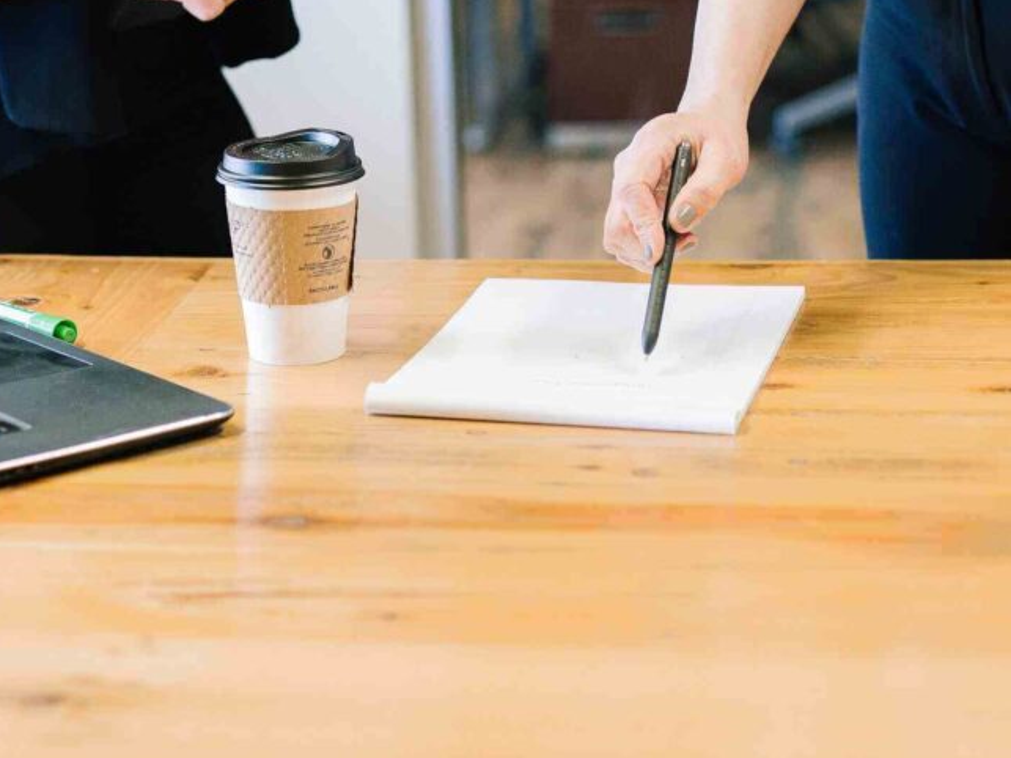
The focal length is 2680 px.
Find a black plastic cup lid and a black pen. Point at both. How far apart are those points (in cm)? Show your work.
Black plastic cup lid: at (293, 161), depth ≈ 163.6 cm
Black pen: at (669, 253), depth ≈ 167.7 cm
Gap across the image ≈ 24.0 cm
Depth gap = 167.7 − 163.6 = 4.1 cm
Distance = √(gap across the image² + depth gap²) = √(24.0² + 4.1²) = 24.3 cm
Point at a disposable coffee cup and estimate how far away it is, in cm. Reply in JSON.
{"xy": [294, 239], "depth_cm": 165.9}
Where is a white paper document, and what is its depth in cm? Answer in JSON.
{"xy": [595, 357], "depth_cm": 165.3}
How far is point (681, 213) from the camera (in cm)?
167.8
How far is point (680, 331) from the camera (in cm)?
170.4
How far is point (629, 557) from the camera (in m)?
1.39
